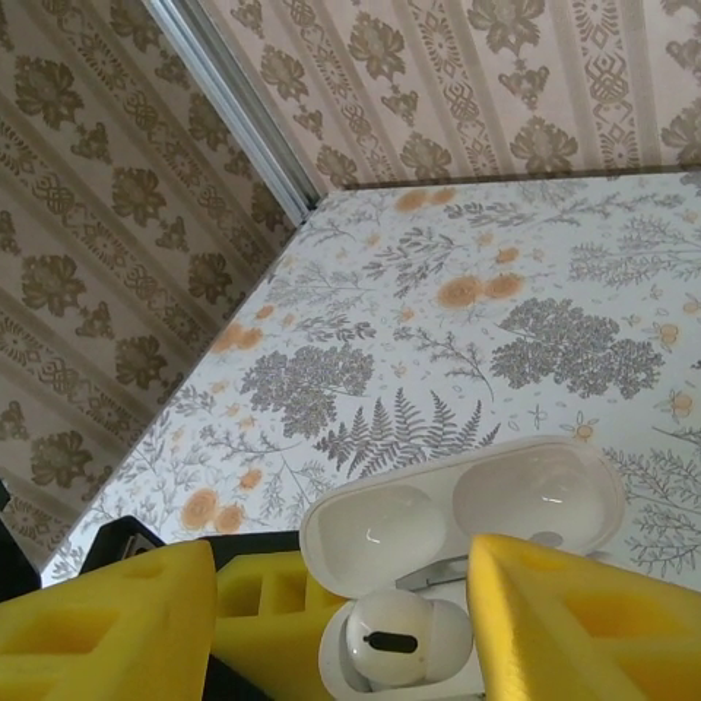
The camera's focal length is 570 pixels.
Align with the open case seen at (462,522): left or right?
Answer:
Right
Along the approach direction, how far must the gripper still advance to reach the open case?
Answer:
Approx. 11 mm
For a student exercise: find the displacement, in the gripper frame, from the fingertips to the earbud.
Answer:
Right 9 mm / down 13 mm / back 3 mm
